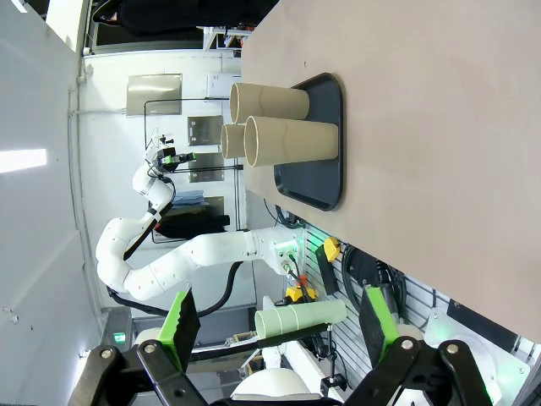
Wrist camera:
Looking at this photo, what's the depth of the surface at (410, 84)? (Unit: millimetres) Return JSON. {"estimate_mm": 353}
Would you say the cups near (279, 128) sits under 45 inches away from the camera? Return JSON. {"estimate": true}
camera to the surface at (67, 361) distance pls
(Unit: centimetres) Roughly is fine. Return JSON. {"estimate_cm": 259}
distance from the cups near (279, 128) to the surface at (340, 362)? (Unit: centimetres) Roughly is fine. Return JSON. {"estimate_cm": 73}
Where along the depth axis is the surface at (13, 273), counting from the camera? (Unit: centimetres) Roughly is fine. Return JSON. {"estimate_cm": 185}
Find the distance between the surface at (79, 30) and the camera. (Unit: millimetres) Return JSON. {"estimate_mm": 3090}
